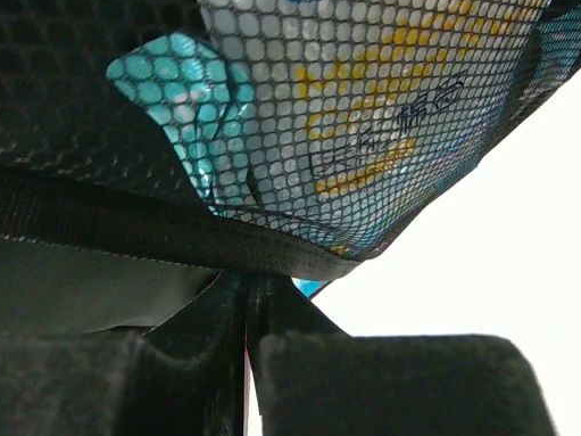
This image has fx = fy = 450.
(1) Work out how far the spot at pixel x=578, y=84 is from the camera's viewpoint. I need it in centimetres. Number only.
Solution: 44.3
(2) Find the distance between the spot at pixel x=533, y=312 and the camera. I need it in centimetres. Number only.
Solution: 58.5
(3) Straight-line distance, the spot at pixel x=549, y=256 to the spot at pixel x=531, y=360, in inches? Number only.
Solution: 6.6
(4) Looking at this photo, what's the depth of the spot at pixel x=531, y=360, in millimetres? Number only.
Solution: 622
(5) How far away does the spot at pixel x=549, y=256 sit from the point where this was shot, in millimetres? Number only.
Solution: 543
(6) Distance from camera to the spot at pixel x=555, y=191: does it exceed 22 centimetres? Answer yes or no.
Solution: yes
